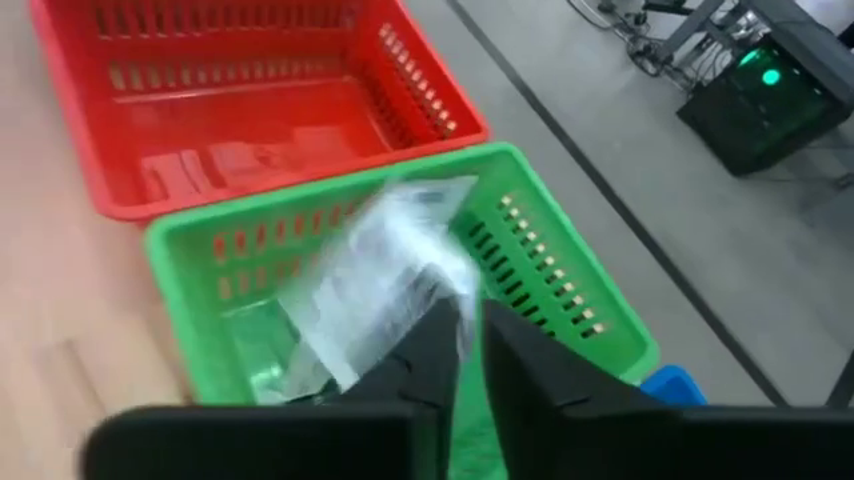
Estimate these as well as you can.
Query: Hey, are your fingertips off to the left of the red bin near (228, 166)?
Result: No.
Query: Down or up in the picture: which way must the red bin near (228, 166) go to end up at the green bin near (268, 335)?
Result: down
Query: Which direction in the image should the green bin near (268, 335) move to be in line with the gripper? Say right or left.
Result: right
